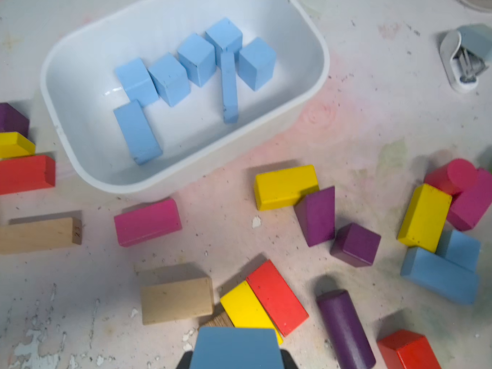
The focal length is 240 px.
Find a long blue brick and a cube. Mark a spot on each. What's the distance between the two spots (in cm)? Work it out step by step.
Long blue brick: pixel (429, 270), depth ≈ 22.6 cm
Cube: pixel (256, 55), depth ≈ 25.7 cm
Gap across the image ≈ 26.1 cm
Depth gap = 25.7 - 22.6 = 3.1 cm
Straight-line distance = sqrt(gap across the image^2 + depth gap^2) = sqrt(26.1^2 + 3.1^2) = 26.3 cm
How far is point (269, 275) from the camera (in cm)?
22.2
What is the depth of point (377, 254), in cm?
24.4
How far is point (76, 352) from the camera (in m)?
0.22
